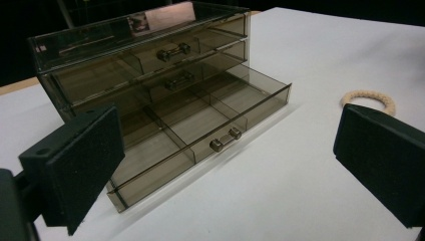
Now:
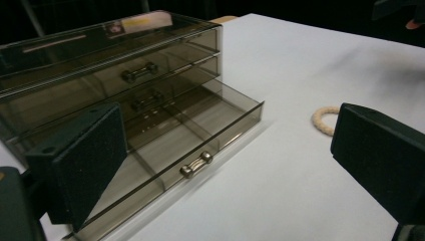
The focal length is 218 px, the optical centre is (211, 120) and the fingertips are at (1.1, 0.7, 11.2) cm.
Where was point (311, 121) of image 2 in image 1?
[340, 104]
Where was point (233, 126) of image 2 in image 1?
[260, 105]
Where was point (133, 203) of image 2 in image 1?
[167, 171]
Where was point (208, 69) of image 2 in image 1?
[235, 55]
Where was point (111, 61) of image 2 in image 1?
[148, 40]
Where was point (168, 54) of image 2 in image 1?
[199, 37]
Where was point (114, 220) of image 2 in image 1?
[150, 186]
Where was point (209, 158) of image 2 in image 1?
[238, 134]
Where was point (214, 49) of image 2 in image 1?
[241, 34]
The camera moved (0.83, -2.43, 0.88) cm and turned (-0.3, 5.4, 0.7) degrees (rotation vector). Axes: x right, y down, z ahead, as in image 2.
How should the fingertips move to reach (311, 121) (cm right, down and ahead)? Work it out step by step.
Same point in image 1: (340, 104)
Lens distortion: small
Corrected for the turn = (340, 104) rotated by (0.3, -5.4, -0.7) degrees = (313, 102)
Disparity in y = 102 - 121 = -19 px
Pixels from centre = 102 - 120 = -18 px
Depth = (focal length * move down - pixels from centre * move ahead) / disparity = (218 * (-2.43) - (-18) * 0.88) / (-19) = (-529.74 - (-15.84)) / (-19) = -513.9 / (-19) = 27.0 cm
Right of the camera ~ 12.6 cm
Down from the camera ~ 0.1 cm
Offset = (right, down, depth) - fingertips = (12.6, 0.1, 27.0) - (1.1, 0.7, 11.2) = (11.5, -0.6, 15.8) cm
Is that point where the fingertips would close? no
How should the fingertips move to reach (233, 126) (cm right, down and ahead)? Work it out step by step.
Same point in image 1: (260, 105)
Lens distortion: small
Corrected for the turn = (260, 105) rotated by (0.3, -5.4, -0.7) degrees = (239, 104)
Disparity in y = 104 - 126 = -22 px
Pixels from centre = 104 - 120 = -16 px
Depth = (focal length * move down - pixels from centre * move ahead) / disparity = (218 * (-2.43) - (-16) * 0.88) / (-22) = (-529.74 - (-14.08)) / (-22) = -515.66 / (-22) = 23.4 cm
Right of the camera = (x - centre x) * depth / focal length = (233 - 211) * 23.4 / 218 = 2.4 cm
Down from the camera = (y - centre y) * depth / focal length = (126 - 120) * 23.4 / 218 = 0.6 cm
Offset = (right, down, depth) - fingertips = (2.4, 0.6, 23.4) - (1.1, 0.7, 11.2) = (1.3, -0.1, 12.2) cm
Is that point where the fingertips would close? no
